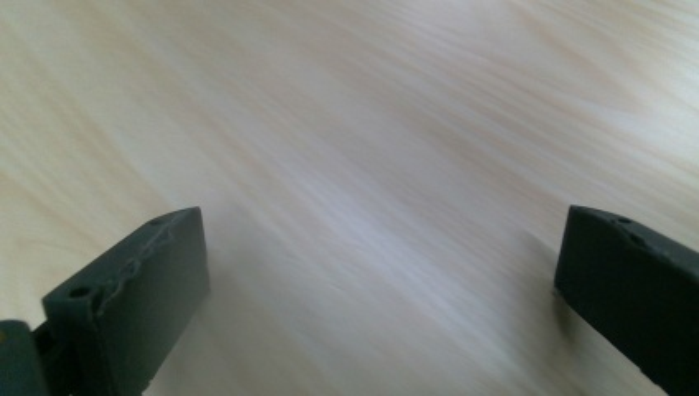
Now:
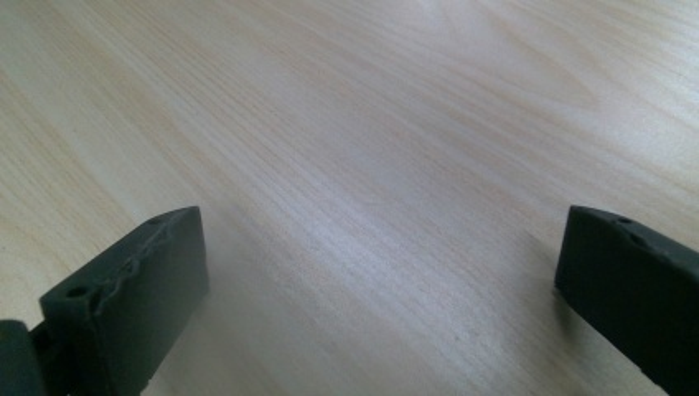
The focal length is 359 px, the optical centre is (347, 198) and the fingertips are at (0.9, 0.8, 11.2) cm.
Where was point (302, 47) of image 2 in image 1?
[339, 47]
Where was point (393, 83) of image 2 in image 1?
[430, 83]
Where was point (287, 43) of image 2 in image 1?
[325, 43]
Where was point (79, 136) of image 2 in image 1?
[122, 132]
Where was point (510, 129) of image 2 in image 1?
[547, 129]
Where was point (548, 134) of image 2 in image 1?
[585, 135]
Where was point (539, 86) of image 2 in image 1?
[577, 88]
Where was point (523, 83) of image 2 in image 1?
[560, 84]
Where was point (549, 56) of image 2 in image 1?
[587, 59]
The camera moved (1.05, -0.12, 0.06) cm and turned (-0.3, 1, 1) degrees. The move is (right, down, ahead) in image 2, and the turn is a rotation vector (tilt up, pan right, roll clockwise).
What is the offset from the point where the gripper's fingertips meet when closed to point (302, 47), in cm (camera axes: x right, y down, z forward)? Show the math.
Same point in image 1: (339, 47)
Lens distortion: small
Without the rotation = (339, 47) rotated by (0.3, -1, -1) degrees = (330, 45)
Shift in x = 330 - 302 = 28 px
Pixels from centre = 330 - 347 = -17 px
Depth = (focal length * move right - pixels from centre * move ahead) / shift = (359 * 1.05 - (-17) * 0.06) / 28 = (376.95 - (-1.02)) / 28 = 377.97 / 28 = 13.5 cm
Right of the camera = (x - centre x) * depth / focal length = (302 - 347) * 13.5 / 359 = -1.7 cm
Down from the camera = (y - centre y) * depth / focal length = (47 - 198) * 13.5 / 359 = -5.7 cm
From the fingertips = (right, down, depth) - fingertips = (-1.7, -5.7, 13.5) - (0.9, 0.8, 11.2) = (-2.6, -6.5, 2.3) cm
Is that point where the fingertips would close? no
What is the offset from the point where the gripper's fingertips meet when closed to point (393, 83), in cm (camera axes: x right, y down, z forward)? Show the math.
Same point in image 1: (430, 83)
Lens distortion: small
Without the rotation = (430, 83) rotated by (0.3, -1, -1) degrees = (422, 80)
Shift in x = 422 - 393 = 29 px
Pixels from centre = 422 - 347 = 75 px
Depth = (focal length * move right - pixels from centre * move ahead) / shift = (359 * 1.05 - 75 * 0.06) / 29 = (376.95 - 4.5) / 29 = 372.45 / 29 = 12.8 cm
Right of the camera = (x - centre x) * depth / focal length = (393 - 347) * 12.8 / 359 = 1.6 cm
Down from the camera = (y - centre y) * depth / focal length = (83 - 198) * 12.8 / 359 = -4.1 cm
From the fingertips = (right, down, depth) - fingertips = (1.6, -4.1, 12.8) - (0.9, 0.8, 11.2) = (0.7, -4.9, 1.6) cm
Is that point where the fingertips would close? no
